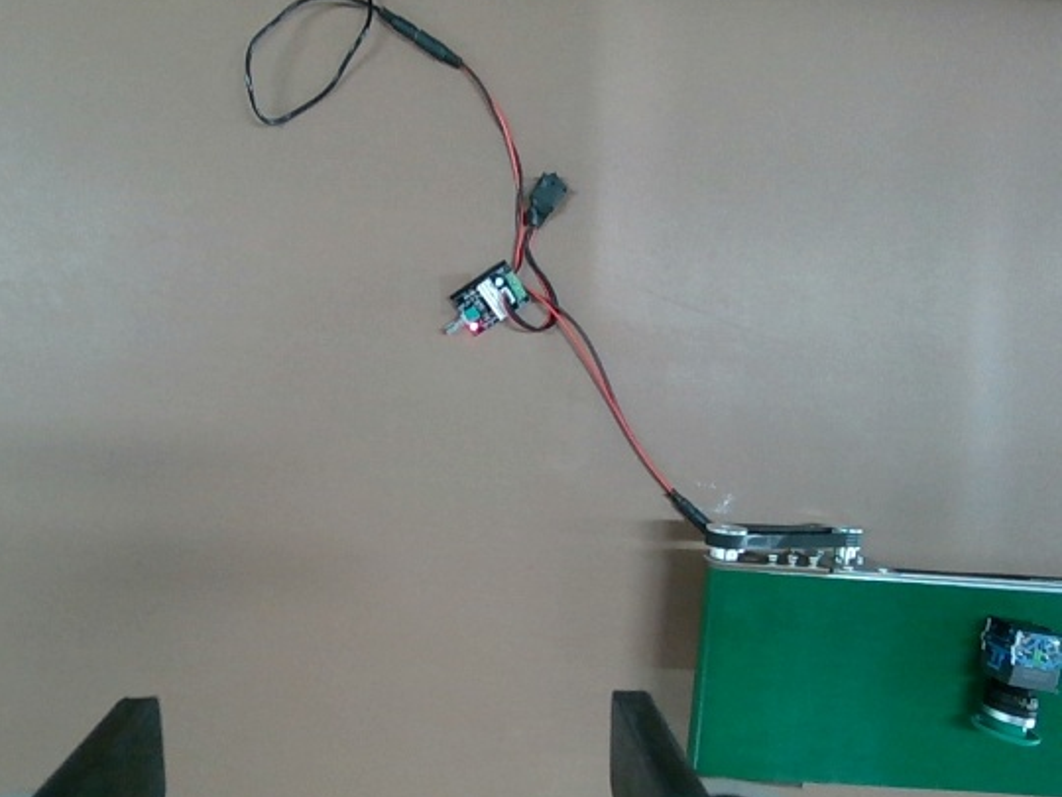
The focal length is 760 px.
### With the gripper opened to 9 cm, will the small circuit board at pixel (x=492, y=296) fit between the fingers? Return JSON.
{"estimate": true}

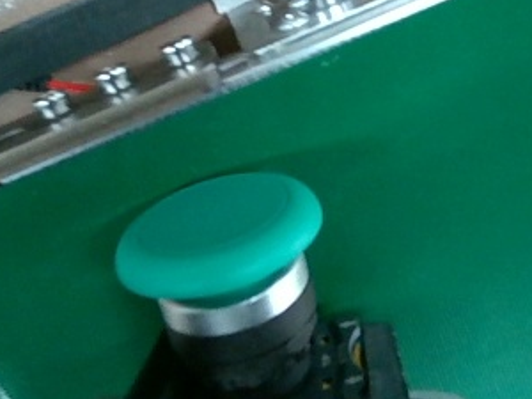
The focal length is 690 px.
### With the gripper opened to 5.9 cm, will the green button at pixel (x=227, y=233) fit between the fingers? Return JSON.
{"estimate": true}

